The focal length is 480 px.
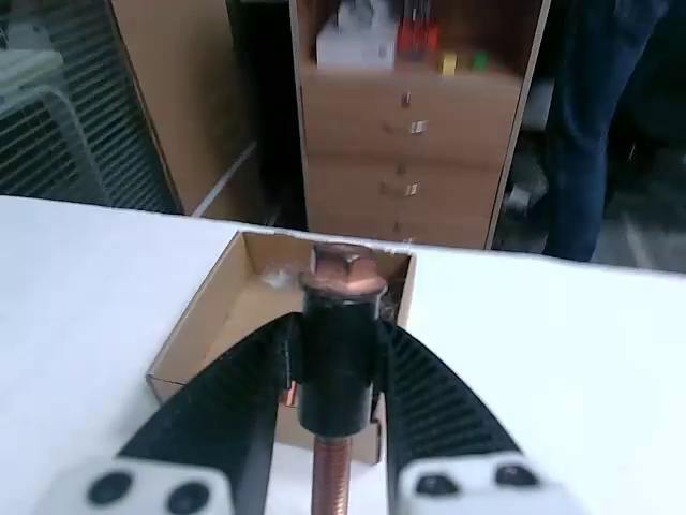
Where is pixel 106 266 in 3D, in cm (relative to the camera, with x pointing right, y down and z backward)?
(-23.4, 0.8, -46.0)

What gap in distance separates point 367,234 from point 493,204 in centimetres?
35.7

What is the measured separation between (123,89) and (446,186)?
0.78 m

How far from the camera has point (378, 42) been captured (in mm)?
1175

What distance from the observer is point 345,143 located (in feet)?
4.01

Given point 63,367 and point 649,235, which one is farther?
point 649,235

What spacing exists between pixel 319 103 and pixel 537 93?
1088mm

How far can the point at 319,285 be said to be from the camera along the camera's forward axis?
0.12m

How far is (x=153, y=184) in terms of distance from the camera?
3.863 feet

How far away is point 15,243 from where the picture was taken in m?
0.49

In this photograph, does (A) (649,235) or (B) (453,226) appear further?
(A) (649,235)

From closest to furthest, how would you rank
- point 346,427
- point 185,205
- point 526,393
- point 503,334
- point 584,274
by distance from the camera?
1. point 346,427
2. point 526,393
3. point 503,334
4. point 584,274
5. point 185,205

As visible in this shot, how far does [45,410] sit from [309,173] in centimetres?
100.7

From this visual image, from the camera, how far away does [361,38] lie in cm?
116.1

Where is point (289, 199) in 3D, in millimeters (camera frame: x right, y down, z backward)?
(-232, -215, -1764)

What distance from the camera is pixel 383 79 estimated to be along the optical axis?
1106mm

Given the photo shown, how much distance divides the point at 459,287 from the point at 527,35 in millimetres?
898

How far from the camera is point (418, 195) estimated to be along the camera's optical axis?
1.28 meters

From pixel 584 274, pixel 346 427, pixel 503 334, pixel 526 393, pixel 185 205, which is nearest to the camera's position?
pixel 346 427

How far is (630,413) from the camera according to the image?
1.081 feet

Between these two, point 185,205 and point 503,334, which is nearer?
point 503,334

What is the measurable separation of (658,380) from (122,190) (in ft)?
3.56

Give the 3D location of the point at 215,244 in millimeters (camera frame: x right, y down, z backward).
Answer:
(-137, -14, -481)
